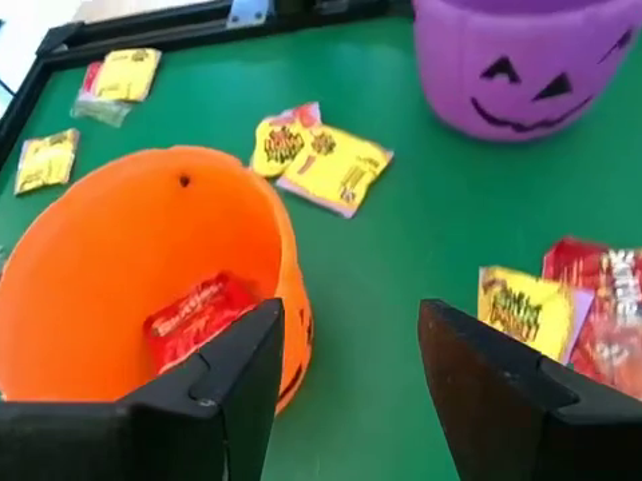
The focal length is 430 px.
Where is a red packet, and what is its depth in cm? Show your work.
Pixel: (181, 328)
Endpoints: (151, 348), (244, 288)
Size in pixels = √((244 - 151)² + (348 - 288)²) = 111 px
True size ≈ 8.3 cm
Distance = focal length × true size / size in pixels = 430 × 8.3 / 111 = 32.2 cm
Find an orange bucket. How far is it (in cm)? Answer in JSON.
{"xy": [171, 218], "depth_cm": 31.3}
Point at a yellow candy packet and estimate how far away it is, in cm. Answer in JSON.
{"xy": [526, 302], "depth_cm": 29.6}
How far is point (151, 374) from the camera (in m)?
0.323
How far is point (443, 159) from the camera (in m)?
0.381
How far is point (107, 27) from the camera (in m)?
0.605
